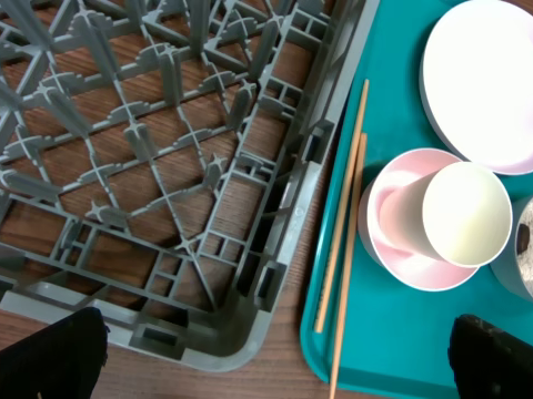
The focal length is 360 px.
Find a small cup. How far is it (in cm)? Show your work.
Pixel: (445, 216)
Edges: (434, 259), (460, 161)
Span in pixels = √((460 − 434)² + (259 − 161)²) = 101 px
True span ≈ 7.3 cm
Depth = focal length × true span ÷ span in pixels = 360 × 7.3 ÷ 101 = 26.0 cm
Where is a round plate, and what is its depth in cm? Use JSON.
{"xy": [496, 89], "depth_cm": 38.1}
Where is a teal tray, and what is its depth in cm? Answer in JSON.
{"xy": [401, 317], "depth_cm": 33.5}
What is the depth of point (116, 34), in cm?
29.8
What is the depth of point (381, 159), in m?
0.346
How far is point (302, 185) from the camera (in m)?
0.221
